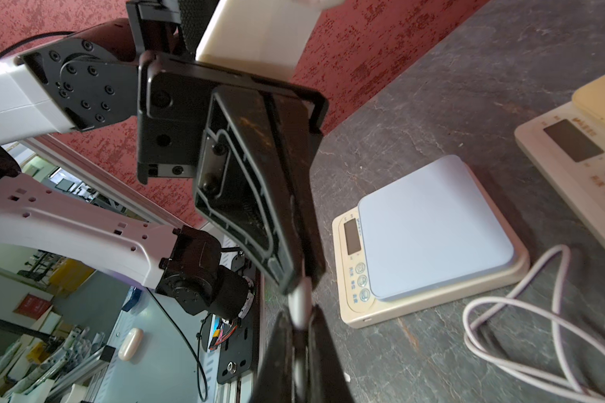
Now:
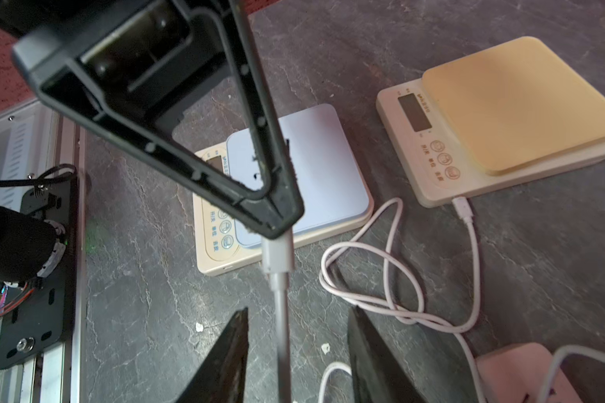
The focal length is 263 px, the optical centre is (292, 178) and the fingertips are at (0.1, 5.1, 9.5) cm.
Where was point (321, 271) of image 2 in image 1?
[465, 333]
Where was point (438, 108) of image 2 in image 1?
out of view
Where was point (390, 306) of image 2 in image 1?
[574, 388]
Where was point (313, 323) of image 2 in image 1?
[466, 395]
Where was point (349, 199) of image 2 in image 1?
[486, 249]
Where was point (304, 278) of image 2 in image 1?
[449, 339]
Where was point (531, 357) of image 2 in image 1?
out of view
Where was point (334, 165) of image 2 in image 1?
[465, 214]
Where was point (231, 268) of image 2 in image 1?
[371, 321]
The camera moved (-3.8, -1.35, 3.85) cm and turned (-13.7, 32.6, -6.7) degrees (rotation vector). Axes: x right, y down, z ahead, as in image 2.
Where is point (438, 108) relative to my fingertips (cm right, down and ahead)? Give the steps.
Match in image 1: out of view, so can't triangulate
Depth ≈ 26.5 cm
Right of the camera ≈ 14.8 cm
Down from the camera ≈ -6.5 cm
From the fingertips = (right, down, depth) - fingertips = (14.8, -6.5, 26.5) - (0.1, 5.1, 9.5) = (14.7, -11.6, 17.0) cm
If I closed now, would that point be between the fingertips? no
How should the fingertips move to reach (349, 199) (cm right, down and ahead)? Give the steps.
Match in image 1: (486, 249)
Lens distortion: small
With the camera's turn undone = (486, 249) rotated by (13.7, -32.6, 6.7) degrees = (303, 186)
Parallax in x = 303 - 349 = -46 px
Pixels from centre = 303 - 292 = 11 px
Depth = (focal length * move right - pixels from centre * move ahead) / parallax = (263 * (-3.8) - 11 * 3.85) / (-46) = (-999.4 - 42.35) / (-46) = -1041.75 / (-46) = 22.6 cm
Right of the camera = (x - centre x) * depth / focal length = (349 - 292) * 22.6 / 263 = 4.9 cm
Down from the camera = (y - centre y) * depth / focal length = (199 - 178) * 22.6 / 263 = 1.8 cm
From the fingertips = (right, down, depth) - fingertips = (4.9, 1.8, 22.6) - (0.1, 5.1, 9.5) = (4.8, -3.3, 13.1) cm
If I closed now, would that point be between the fingertips? no
